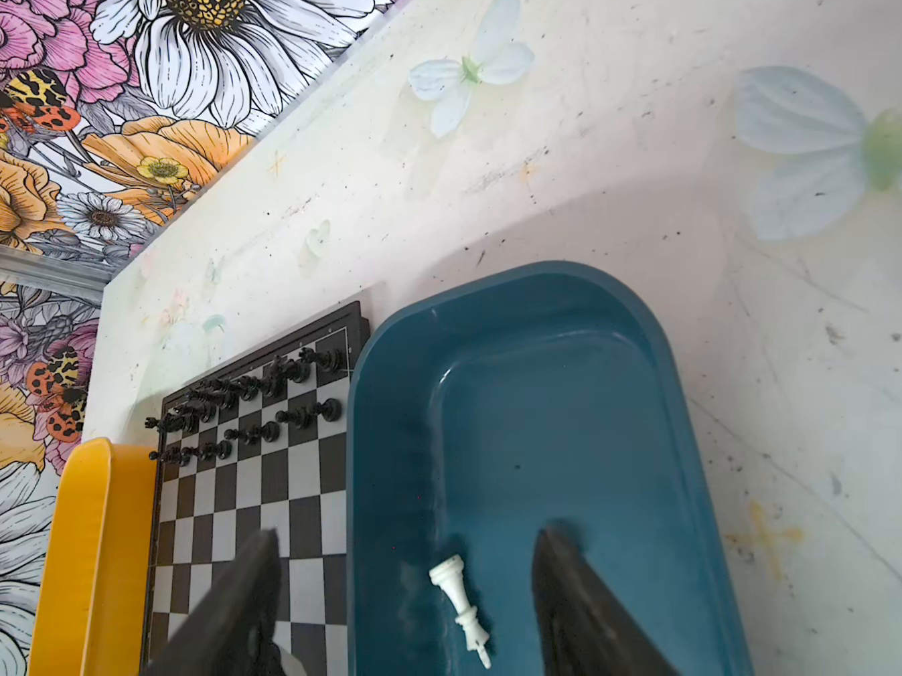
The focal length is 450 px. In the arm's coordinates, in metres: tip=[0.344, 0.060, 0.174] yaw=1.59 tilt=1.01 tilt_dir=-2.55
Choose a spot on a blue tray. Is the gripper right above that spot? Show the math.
Blue tray: pixel (518, 406)
Going straight down, the gripper lands at: (625, 499)
Error right in the image ≈ -0.050 m
Error up in the image ≈ 0.044 m
Image right, in the arm's axes = (cos(yaw), sin(yaw)) = (cos(1.59), sin(1.59)) = (-0.019, 1.000)
Image up, in the arm's axes = (-sin(yaw), cos(yaw)) = (-1.000, -0.019)
Move = error right × image right + error up × image up = -0.050 × (-0.019, 1.000) + 0.044 × (-1.000, -0.019) = (-0.043, -0.051) m
Goal = tip + move = (0.344, 0.060) + (-0.043, -0.051) = (0.301, 0.009) m
Length of the move = √((-0.043)² + (-0.051)²) = 0.067 m
Lined up (within 0.02 m)? 0.067 ≥ 0.02, so no
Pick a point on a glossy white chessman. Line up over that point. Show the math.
Glossy white chessman: pixel (446, 573)
Going straight down, the gripper lands at: (625, 499)
Error right in the image ≈ -0.093 m
Error up in the image ≈ -0.037 m
Image right, in the arm's axes = (cos(yaw), sin(yaw)) = (cos(1.59), sin(1.59)) = (-0.019, 1.000)
Image up, in the arm's axes = (-sin(yaw), cos(yaw)) = (-1.000, -0.019)
Move = error right × image right + error up × image up = -0.093 × (-0.019, 1.000) + (-0.037) × (-1.000, -0.019) = (0.039, -0.092) m
Goal = tip + move = (0.344, 0.060) + (0.039, -0.092) = (0.383, -0.032) m
Length of the move = √(0.039² + (-0.092)²) = 0.100 m
Lined up before moving (within 0.02 m)? 0.100 ≥ 0.02, so no
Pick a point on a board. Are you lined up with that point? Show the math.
Board: pixel (277, 487)
Going straight down, the gripper lands at: (625, 499)
Error right in the image ≈ -0.251 m
Error up in the image ≈ 0.000 m
Image right, in the arm's axes = (cos(yaw), sin(yaw)) = (cos(1.59), sin(1.59)) = (-0.019, 1.000)
Image up, in the arm's axes = (-sin(yaw), cos(yaw)) = (-1.000, -0.019)
Move = error right × image right + error up × image up = -0.251 × (-0.019, 1.000) + 0.000 × (-1.000, -0.019) = (0.005, -0.251) m
Goal = tip + move = (0.344, 0.060) + (0.005, -0.251) = (0.349, -0.191) m
Length of the move = √(0.005² + (-0.251)²) = 0.251 m
Lined up (within 0.02 m)? 0.251 ≥ 0.02, so no
